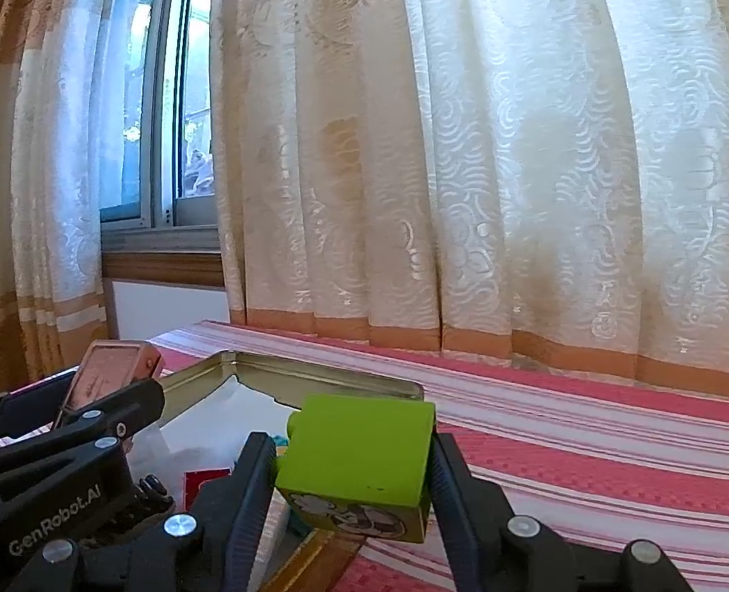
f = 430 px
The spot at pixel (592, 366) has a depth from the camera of 0.441m.
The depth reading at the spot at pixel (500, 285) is 0.470m.
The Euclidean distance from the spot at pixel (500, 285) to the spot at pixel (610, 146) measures 0.202m.
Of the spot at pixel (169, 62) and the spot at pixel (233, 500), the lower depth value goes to the spot at pixel (233, 500).
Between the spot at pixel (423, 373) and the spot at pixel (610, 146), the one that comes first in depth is the spot at pixel (610, 146).
